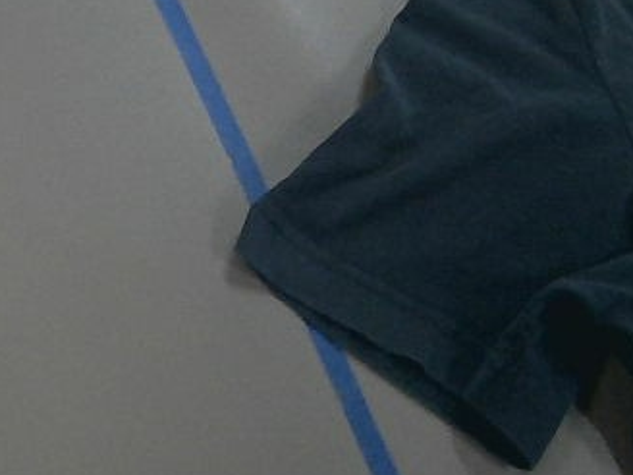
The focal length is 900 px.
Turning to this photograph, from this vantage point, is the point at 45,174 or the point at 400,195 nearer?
the point at 45,174

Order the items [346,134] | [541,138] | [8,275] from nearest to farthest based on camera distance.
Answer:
1. [8,275]
2. [346,134]
3. [541,138]

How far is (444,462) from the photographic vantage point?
35.2 centimetres

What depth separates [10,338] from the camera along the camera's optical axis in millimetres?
327

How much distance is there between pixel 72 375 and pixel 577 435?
0.202 meters

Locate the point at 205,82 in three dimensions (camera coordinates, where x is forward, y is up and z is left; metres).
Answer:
(0.385, 0.067, 0.048)

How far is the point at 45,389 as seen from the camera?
0.324m

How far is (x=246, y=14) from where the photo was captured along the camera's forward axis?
402mm

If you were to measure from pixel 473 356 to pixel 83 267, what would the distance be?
0.160m

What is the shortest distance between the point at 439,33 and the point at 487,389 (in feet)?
0.541

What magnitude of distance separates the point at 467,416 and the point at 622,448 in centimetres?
6.6

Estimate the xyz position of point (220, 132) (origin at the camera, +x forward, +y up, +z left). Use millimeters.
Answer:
(379, 45, 41)

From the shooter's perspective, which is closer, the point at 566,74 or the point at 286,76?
the point at 286,76

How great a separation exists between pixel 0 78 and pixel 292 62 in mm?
126

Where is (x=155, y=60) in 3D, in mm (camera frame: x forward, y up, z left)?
(383, 76, 69)

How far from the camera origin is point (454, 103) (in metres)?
0.405

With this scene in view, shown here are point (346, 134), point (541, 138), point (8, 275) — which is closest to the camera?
point (8, 275)

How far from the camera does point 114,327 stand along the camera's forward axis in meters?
0.338

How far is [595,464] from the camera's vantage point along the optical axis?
36.8cm

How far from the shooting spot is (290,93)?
1.294 ft

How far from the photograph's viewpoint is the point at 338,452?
0.343m

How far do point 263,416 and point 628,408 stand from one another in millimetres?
153

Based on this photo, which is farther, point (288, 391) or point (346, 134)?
point (346, 134)
